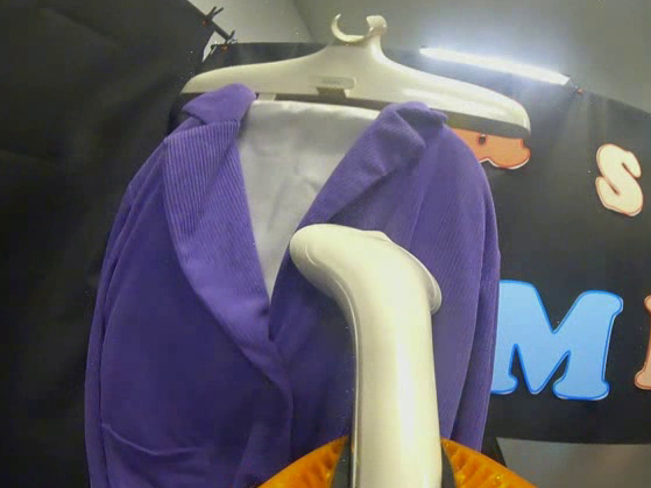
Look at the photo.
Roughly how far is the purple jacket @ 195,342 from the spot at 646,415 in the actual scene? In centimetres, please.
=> Straight line: 105.4 centimetres.
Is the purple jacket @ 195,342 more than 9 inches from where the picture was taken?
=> Yes.
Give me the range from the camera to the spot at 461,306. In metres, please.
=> I'd estimate 0.270 metres.
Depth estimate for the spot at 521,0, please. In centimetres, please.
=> I'd estimate 190.4 centimetres.
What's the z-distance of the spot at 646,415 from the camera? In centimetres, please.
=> Depth: 61.9 centimetres.
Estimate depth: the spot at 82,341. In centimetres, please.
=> Roughly 71.8 centimetres from the viewpoint.
